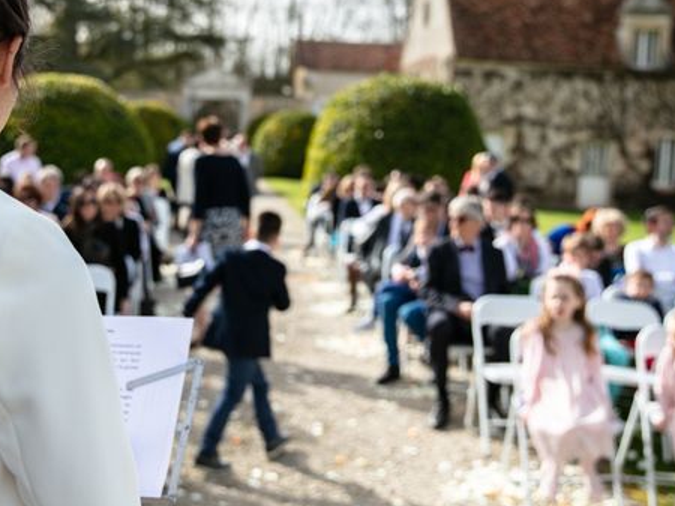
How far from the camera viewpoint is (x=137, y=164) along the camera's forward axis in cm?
1971

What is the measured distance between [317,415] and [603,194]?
76.0 feet

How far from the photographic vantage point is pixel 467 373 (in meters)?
8.63

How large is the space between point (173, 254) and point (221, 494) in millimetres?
8755

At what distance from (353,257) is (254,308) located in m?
5.55

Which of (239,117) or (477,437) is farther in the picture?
(239,117)

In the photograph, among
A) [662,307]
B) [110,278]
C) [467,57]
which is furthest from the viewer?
[467,57]

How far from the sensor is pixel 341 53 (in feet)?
180

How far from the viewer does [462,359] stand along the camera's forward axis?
7.96m

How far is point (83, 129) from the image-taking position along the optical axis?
1871 centimetres

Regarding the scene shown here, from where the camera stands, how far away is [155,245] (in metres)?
11.6

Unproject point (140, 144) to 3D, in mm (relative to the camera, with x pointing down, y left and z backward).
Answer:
(-2379, 4347, -20036)

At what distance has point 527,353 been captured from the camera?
19.9 ft

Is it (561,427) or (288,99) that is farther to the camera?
(288,99)

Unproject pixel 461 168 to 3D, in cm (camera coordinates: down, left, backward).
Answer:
(-204, -300, -2250)

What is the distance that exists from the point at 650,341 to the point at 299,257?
31.7 feet

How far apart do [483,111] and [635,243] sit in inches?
765

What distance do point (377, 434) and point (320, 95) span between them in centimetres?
4664

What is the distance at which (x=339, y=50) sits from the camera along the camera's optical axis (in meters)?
54.9

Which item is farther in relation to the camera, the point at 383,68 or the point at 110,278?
the point at 383,68

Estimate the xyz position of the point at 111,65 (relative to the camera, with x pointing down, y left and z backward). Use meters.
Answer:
(-7.00, 8.42, -33.78)

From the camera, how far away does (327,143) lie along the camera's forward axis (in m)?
23.4

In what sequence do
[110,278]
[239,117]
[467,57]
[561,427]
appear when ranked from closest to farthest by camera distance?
[561,427] < [110,278] < [467,57] < [239,117]
